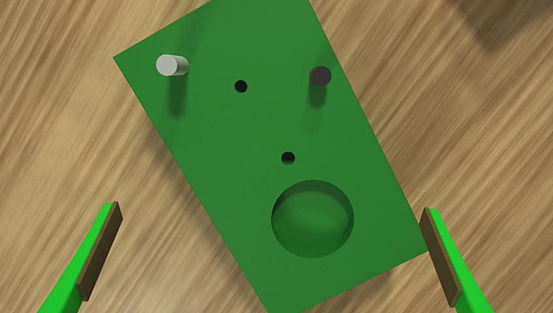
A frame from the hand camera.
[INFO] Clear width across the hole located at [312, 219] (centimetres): 4.0 centimetres
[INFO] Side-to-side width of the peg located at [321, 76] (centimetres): 0.8 centimetres
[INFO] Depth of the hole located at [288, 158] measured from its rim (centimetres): 0.9 centimetres
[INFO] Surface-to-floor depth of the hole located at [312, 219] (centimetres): 1.0 centimetres
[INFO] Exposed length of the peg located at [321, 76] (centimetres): 1.2 centimetres
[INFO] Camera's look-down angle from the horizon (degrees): 78 degrees
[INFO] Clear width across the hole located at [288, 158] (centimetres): 0.7 centimetres
